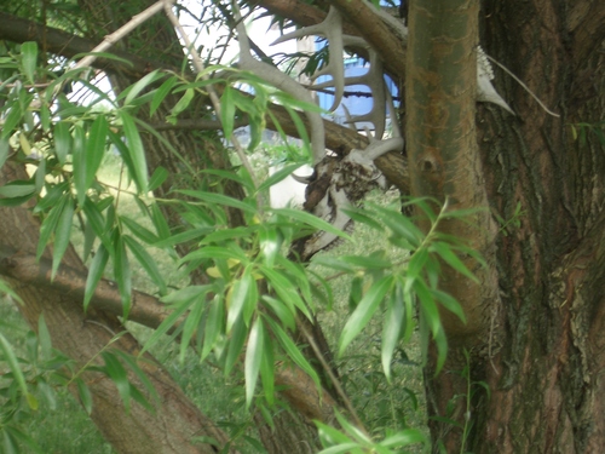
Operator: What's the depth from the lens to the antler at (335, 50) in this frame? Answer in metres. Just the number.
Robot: 2.953
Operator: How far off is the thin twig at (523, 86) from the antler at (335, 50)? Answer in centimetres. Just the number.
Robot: 48.8
